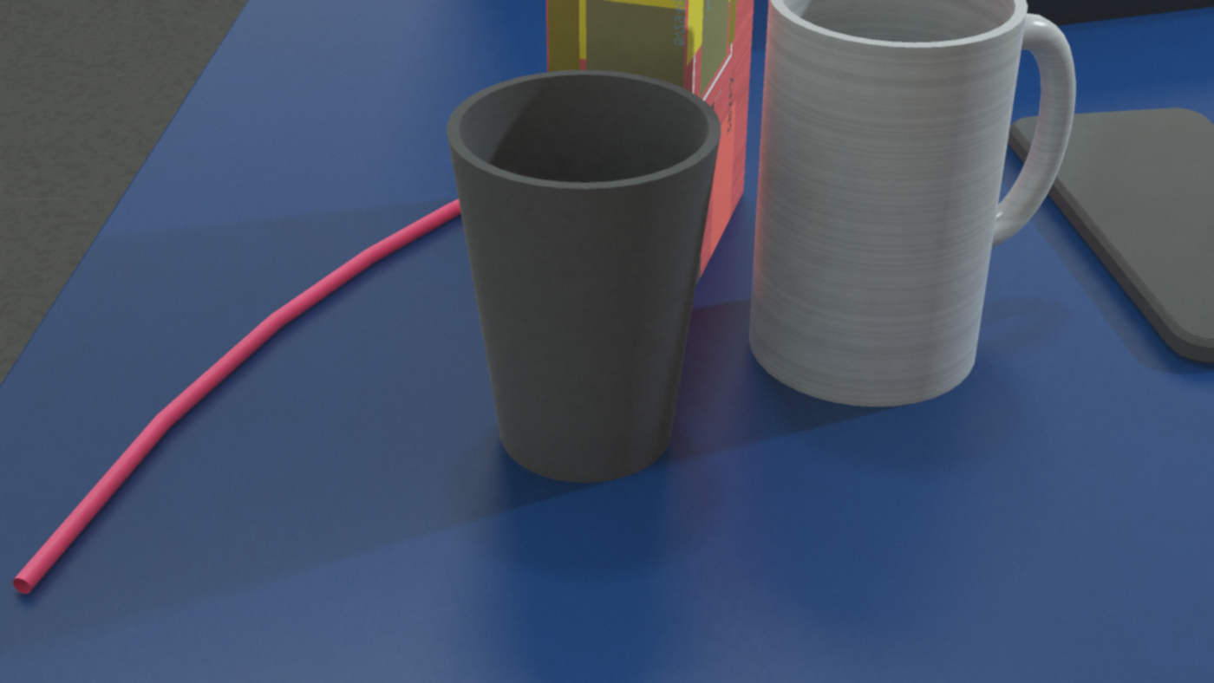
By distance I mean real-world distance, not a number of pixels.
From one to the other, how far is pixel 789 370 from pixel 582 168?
8.5 cm

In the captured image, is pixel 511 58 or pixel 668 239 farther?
pixel 511 58

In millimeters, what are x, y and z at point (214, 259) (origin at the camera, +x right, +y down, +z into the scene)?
(-128, -27, 535)

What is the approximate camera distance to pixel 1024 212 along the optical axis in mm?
496

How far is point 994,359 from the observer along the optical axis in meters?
0.49

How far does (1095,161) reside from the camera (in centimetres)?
57.8

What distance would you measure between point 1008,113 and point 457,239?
7.59 inches

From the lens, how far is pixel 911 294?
446 mm

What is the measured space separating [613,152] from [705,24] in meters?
0.06

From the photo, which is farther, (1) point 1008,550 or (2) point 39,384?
(2) point 39,384

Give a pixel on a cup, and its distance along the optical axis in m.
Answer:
[584,259], 0.390 m

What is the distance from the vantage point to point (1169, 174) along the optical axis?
0.57 metres

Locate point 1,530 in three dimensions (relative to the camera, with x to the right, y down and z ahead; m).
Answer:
(-0.154, 0.048, 0.419)

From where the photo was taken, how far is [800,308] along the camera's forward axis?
1.503ft

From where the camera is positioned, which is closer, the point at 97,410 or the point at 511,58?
the point at 97,410

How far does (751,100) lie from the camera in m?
0.64

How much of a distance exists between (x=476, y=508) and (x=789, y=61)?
14.2 cm

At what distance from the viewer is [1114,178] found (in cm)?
56.6
